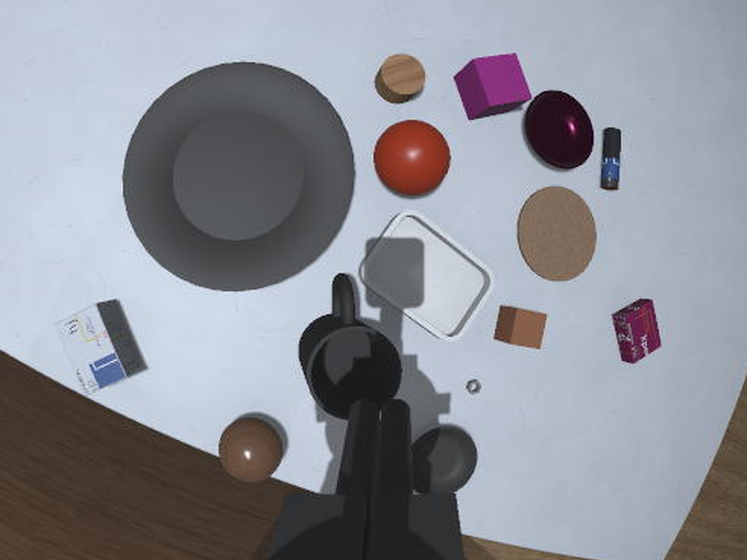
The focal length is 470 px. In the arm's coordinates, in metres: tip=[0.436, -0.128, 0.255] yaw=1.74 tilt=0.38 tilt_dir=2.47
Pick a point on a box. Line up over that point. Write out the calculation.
Box: at (99, 346)
Where the gripper would land: (315, 333)
Error right in the image ≈ -0.180 m
Error up in the image ≈ 0.003 m
Image right, in the arm's axes = (cos(yaw), sin(yaw)) = (cos(1.74), sin(1.74)) = (-0.168, 0.986)
Image up, in the arm's axes = (-sin(yaw), cos(yaw)) = (-0.986, -0.168)
Move = error right × image right + error up × image up = -0.180 × (-0.168, 0.986) + 0.003 × (-0.986, -0.168) = (0.027, -0.178) m
Target = tip + move = (0.436, -0.128) + (0.027, -0.178) = (0.463, -0.306) m
Distance to move = √(0.027² + (-0.178)²) = 0.180 m
Lined up before moving (within 0.02 m)? 0.180 ≥ 0.02, so no
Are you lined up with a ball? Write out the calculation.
Ball: at (251, 449)
Where the gripper would land: (315, 333)
Error right in the image ≈ -0.062 m
Error up in the image ≈ -0.086 m
Image right, in the arm's axes = (cos(yaw), sin(yaw)) = (cos(1.74), sin(1.74)) = (-0.168, 0.986)
Image up, in the arm's axes = (-sin(yaw), cos(yaw)) = (-0.986, -0.168)
Move = error right × image right + error up × image up = -0.062 × (-0.168, 0.986) + (-0.086) × (-0.986, -0.168) = (0.095, -0.047) m
Target = tip + move = (0.436, -0.128) + (0.095, -0.047) = (0.531, -0.175) m
Distance to move = √(0.095² + (-0.047)²) = 0.106 m
Lined up (within 0.02 m)? 0.106 ≥ 0.02, so no
